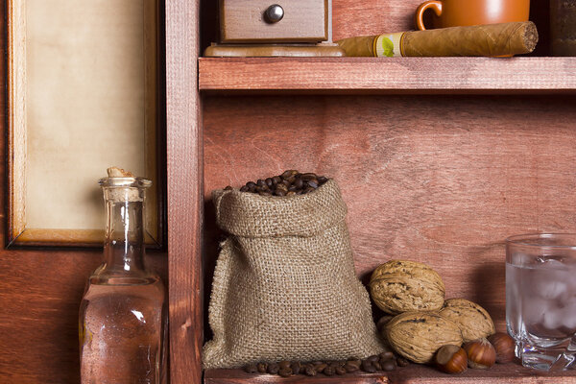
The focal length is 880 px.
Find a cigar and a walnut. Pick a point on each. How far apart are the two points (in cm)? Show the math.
Cigar: pixel (447, 42), depth: about 47.1 cm
Walnut: pixel (406, 287), depth: about 50.5 cm
Offset across the image: about 13.6 cm
Depth offset = 50.5 - 47.1 = 3.4 cm
Total distance = sqrt(offset across the image^2 + depth offset^2) = sqrt(13.6^2 + 3.4^2) = 14.0 cm
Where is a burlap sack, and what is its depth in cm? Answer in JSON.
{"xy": [287, 282], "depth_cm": 47.4}
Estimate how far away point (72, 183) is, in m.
0.55
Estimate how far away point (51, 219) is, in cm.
55.0
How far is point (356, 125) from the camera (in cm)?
55.0
